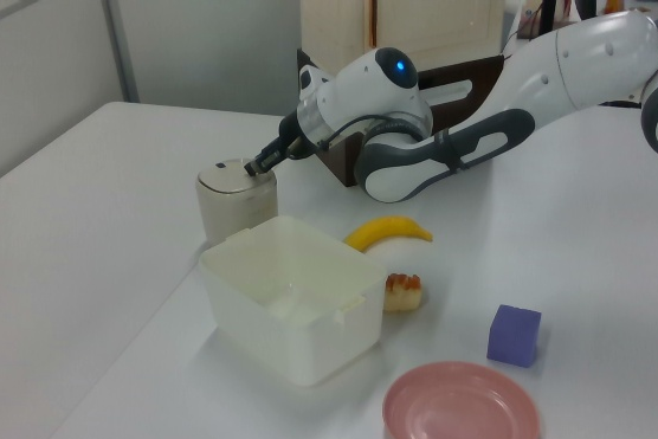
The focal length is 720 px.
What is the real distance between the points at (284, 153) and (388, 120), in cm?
19.0
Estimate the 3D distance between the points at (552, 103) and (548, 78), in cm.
3.4
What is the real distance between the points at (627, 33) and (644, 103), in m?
0.088
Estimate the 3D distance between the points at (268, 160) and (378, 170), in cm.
22.3
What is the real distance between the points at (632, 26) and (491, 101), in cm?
18.3
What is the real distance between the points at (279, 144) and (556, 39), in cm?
44.2
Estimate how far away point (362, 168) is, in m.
1.049
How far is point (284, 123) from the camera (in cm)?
115.5
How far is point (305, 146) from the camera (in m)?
1.144
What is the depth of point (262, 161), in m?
1.175
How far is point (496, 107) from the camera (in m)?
0.949
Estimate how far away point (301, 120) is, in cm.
111.4
